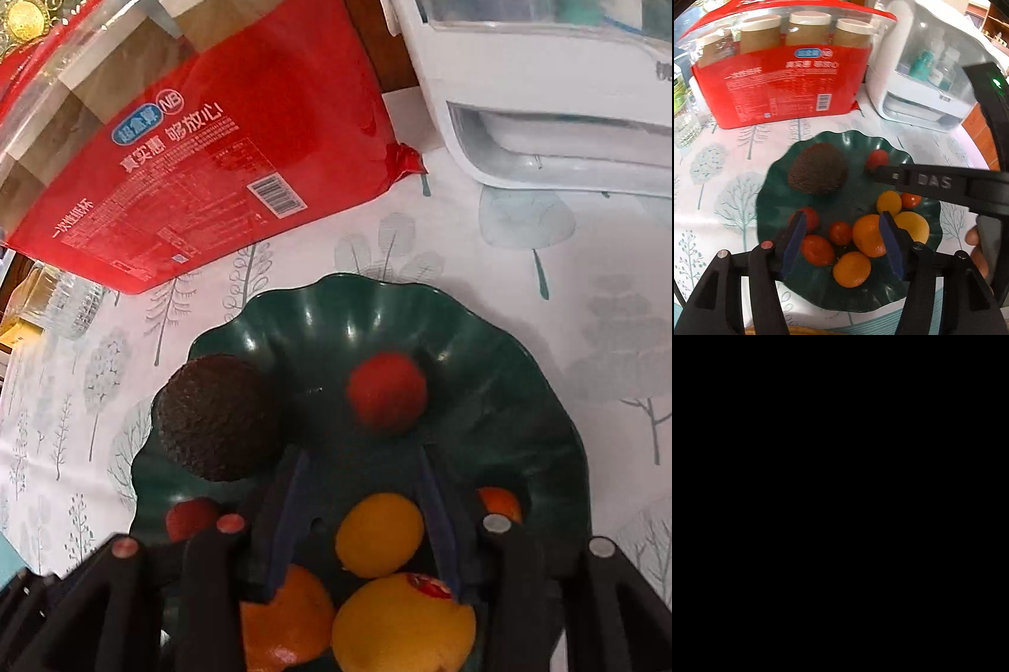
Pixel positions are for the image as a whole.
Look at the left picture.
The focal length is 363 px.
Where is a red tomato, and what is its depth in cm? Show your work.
Position in the image: (387, 391)
Edge pixels: (370, 357), (407, 430)
Size in the image = sqrt((407 - 370)^2 + (430 - 357)^2) = 82 px
Actual size: about 3.5 cm
Distance from the camera = focal length * actual size / size in the image = 363 * 3.5 / 82 = 15.5 cm
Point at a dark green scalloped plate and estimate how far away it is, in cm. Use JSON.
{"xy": [527, 379], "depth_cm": 13.4}
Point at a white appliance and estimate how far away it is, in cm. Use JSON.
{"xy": [609, 106], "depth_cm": 10.2}
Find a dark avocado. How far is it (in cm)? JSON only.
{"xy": [215, 418], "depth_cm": 14.4}
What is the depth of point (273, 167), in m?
0.18
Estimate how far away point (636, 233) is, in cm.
15.8
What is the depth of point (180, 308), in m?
0.26
